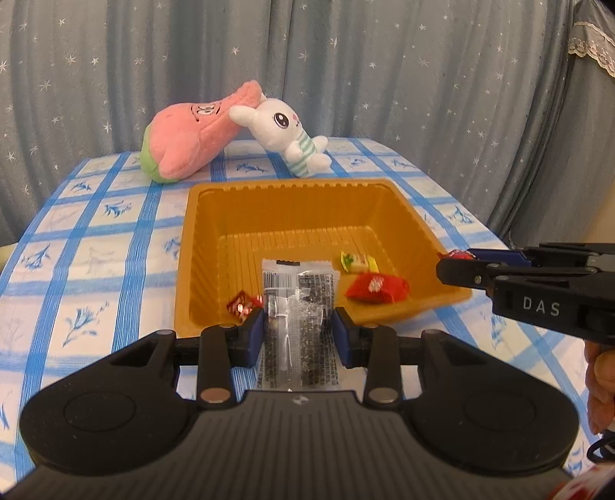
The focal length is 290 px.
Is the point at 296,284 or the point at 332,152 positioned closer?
the point at 296,284

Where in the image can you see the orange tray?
(200, 246)

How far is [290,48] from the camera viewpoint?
581 mm

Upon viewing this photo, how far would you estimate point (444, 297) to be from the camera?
0.237m

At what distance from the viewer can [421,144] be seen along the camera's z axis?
83.0cm

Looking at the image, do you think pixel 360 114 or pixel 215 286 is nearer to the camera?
pixel 215 286

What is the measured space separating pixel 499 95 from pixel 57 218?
135.2cm

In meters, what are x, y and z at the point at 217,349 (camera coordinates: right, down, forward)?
(-0.026, 0.033, 0.082)

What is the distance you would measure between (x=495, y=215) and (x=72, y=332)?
5.123 ft

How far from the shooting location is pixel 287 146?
453 mm

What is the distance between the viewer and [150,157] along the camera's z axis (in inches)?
16.14

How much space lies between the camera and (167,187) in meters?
0.453

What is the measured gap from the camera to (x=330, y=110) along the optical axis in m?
0.669

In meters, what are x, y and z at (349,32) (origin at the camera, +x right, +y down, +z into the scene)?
(0.129, -0.552, 0.597)

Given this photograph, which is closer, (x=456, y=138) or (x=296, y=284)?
(x=296, y=284)

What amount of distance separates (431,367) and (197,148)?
440 millimetres

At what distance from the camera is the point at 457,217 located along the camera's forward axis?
461mm

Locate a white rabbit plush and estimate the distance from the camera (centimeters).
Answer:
(288, 131), 44.2 centimeters

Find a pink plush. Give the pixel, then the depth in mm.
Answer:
[188, 135], 406 mm

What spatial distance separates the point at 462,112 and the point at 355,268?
3.013 ft
